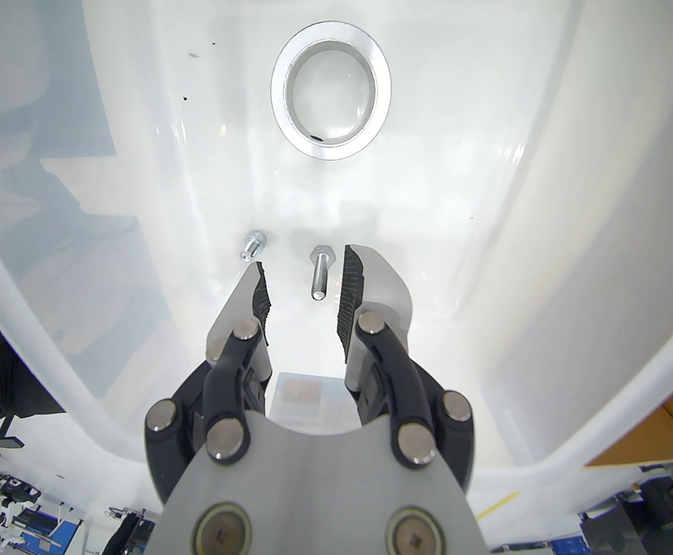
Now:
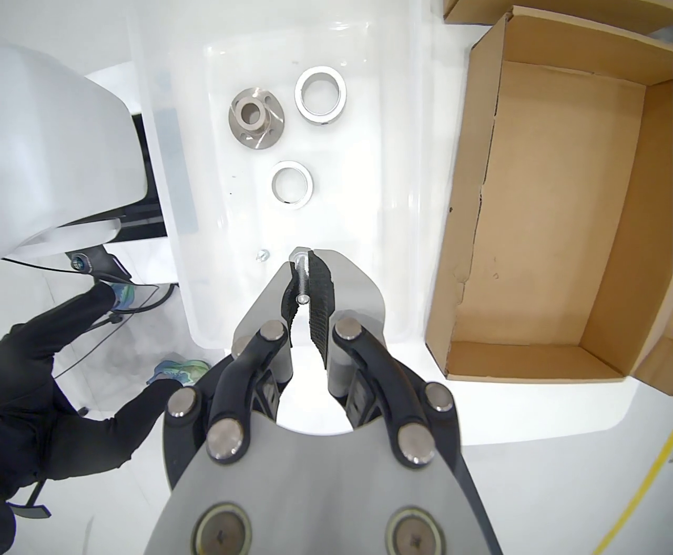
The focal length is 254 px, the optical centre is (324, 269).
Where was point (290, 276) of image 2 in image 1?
moved
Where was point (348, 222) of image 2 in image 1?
[438, 200]
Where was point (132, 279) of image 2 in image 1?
[82, 208]
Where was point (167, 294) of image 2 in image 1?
hidden
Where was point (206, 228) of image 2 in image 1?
[137, 174]
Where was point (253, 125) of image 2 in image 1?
out of view
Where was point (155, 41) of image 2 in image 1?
out of view
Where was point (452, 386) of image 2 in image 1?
[498, 428]
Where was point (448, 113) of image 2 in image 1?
out of view
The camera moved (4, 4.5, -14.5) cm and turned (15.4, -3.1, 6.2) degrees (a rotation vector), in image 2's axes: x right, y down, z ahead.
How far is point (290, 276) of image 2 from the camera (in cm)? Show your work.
In image 1: it moved, so can't triangulate
Depth by eye ~ 11.7 cm
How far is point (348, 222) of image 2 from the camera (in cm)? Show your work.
In image 1: (438, 200)
Lens distortion: small
With the camera's turn undone = (438, 200) rotated by (-15.4, 3.1, -6.2) degrees = (445, 257)
Shift in x = 445 - 348 = 97 px
Pixels from centre = 445 - 324 = 121 px
Depth = (focal length * move right - pixels from centre * move ahead) / shift = (254 * 4 - 121 * (-14.5)) / 97 = (1016 - (-1754.5)) / 97 = 2770.5 / 97 = 28.6 cm
